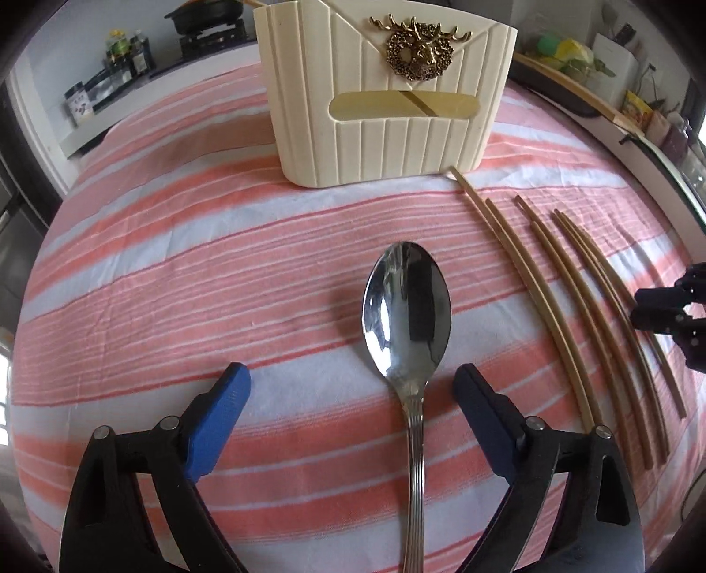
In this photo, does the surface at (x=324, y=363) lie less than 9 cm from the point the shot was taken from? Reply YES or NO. NO.
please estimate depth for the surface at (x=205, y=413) 7.3 cm.
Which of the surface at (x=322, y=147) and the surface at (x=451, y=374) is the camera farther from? The surface at (x=322, y=147).
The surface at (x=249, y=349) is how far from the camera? 11.8 cm.
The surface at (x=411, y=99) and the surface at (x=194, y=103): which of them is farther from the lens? The surface at (x=194, y=103).
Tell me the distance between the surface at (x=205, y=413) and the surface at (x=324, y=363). 5.6 cm.
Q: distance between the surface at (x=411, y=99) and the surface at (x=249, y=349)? 16.0 cm.
